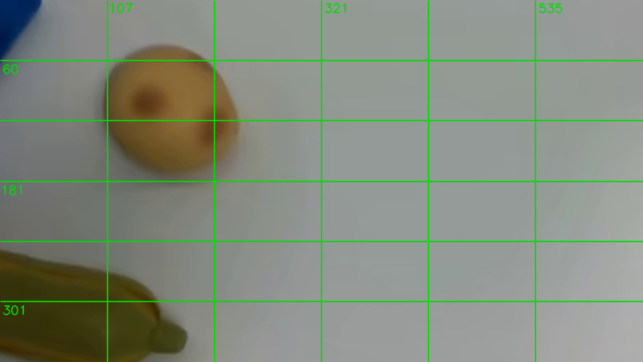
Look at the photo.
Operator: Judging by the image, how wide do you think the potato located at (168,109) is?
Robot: It measures about 0.071 meters.
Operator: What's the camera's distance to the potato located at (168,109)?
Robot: Estimated at 0.521 meters.
